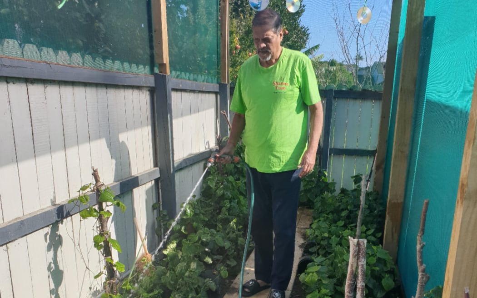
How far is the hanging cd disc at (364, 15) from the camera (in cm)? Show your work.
Opposite edges: (364, 5), (364, 24)
True span ~ 25.3 cm
Apparent span = 24 - 5 = 19 px
Focal length ~ 310 px
Depth = focal length * true span / apparent span = 310 * 25.3 / 19 = 412.8 cm
